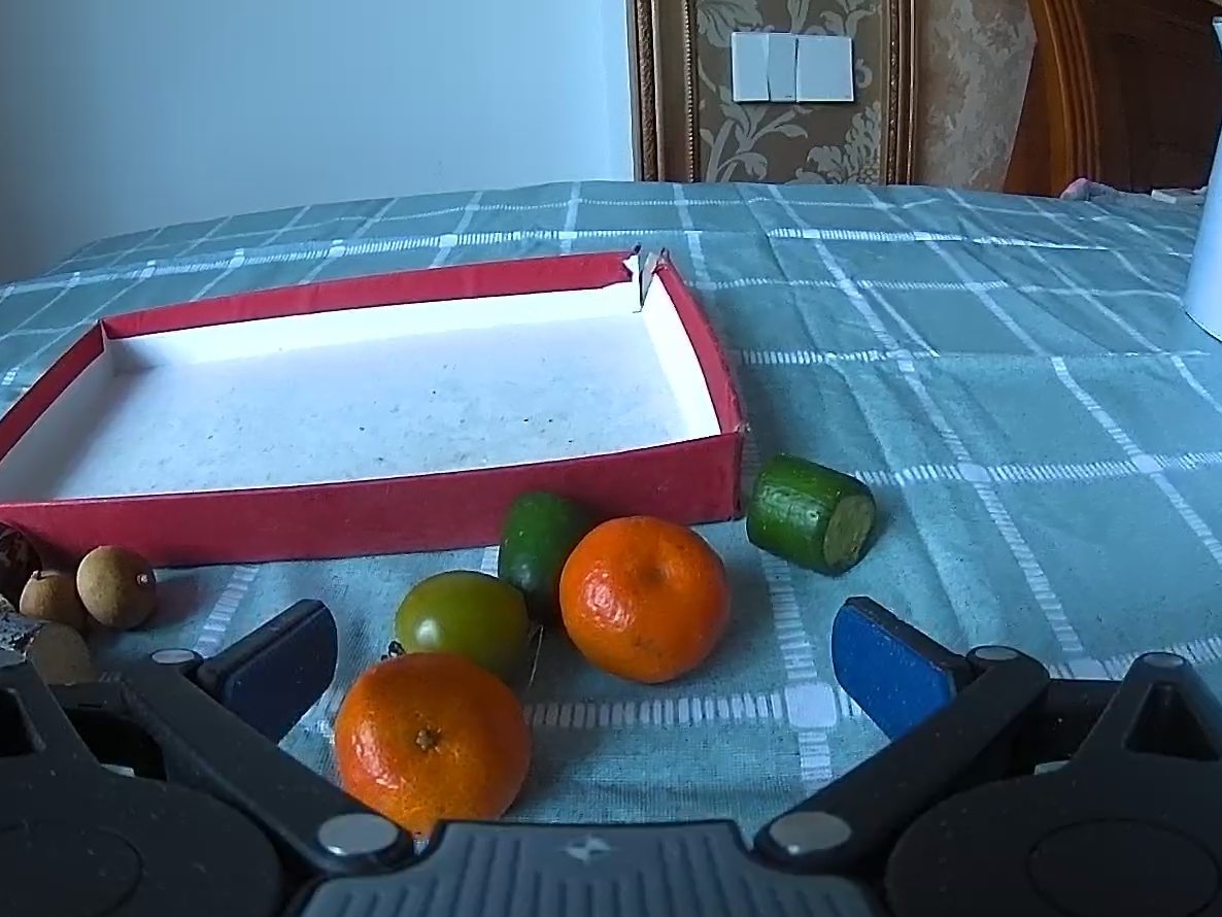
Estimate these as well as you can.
Input: which direction does the tangerine need to be dragged to reach the cut green cylinder, right or left? Format: JSON
Output: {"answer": "right"}
Input: Quick check: is the cut green cylinder less than 6 cm wide? Format: JSON
Output: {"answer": true}
Input: To get the tangerine over to the red tray near (347, 505), would it have to move closer to the camera or farther from the camera? Format: JSON
Output: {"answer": "farther"}
Input: in the frame, does the red tray near (347, 505) sit left or right of the dark green fruit near (540, 538)? Format: JSON
Output: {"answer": "left"}
Input: I need the image direction: is the tangerine up or down from the dark green fruit near (540, 538) in this shot? Format: JSON
Output: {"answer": "down"}
Input: In terms of distance from the camera, is the tangerine closer or farther than the cut green cylinder? Format: JSON
Output: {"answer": "closer"}
Input: To get to the dark green fruit near (540, 538), which way along the depth axis does the tangerine move, closer to the camera or farther from it? Format: JSON
Output: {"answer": "farther"}
Input: To be placed on the red tray near (347, 505), does the tangerine have to go down or up in the frame? Format: JSON
Output: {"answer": "up"}
